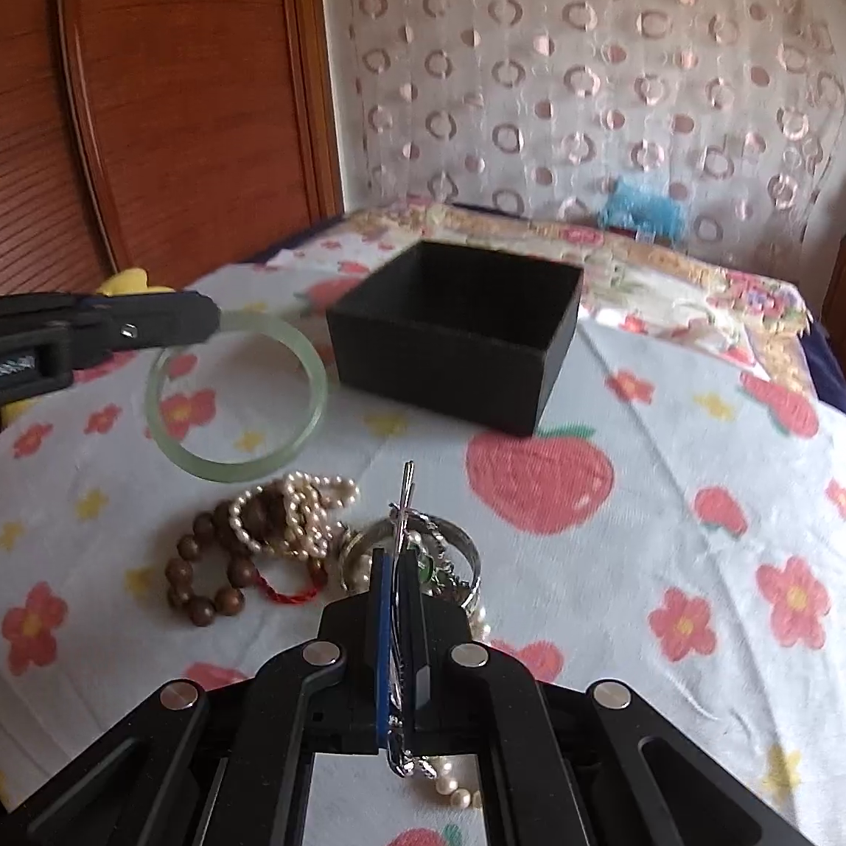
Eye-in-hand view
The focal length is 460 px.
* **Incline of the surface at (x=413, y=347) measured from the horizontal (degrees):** 90
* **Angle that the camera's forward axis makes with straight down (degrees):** 48
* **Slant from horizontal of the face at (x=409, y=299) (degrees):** 79
